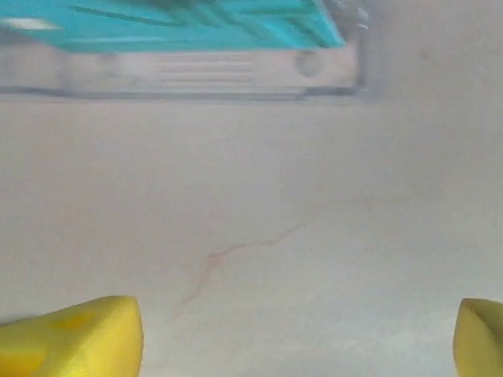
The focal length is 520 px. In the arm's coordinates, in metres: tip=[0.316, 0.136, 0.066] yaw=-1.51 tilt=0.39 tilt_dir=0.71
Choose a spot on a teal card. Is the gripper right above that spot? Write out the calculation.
Teal card: pixel (249, 7)
Going straight down, the gripper lands at: (346, 226)
Offset right in the image ≈ -0.016 m
Offset up in the image ≈ 0.059 m
Image right, in the arm's axes = (cos(yaw), sin(yaw)) = (cos(-1.51), sin(-1.51)) = (0.061, -0.998)
Image up, in the arm's axes = (-sin(yaw), cos(yaw)) = (0.998, 0.061)
Move = offset right * image right + offset up * image up = -0.016 * (0.061, -0.998) + 0.059 * (0.998, 0.061) = (0.058, 0.020) m
Goal = tip + move = (0.316, 0.136) + (0.058, 0.020) = (0.374, 0.156) m
Distance to move = sqrt(0.058^2 + 0.020^2) = 0.061 m
Lined up (within 0.02 m)? 0.061 >= 0.02, so no
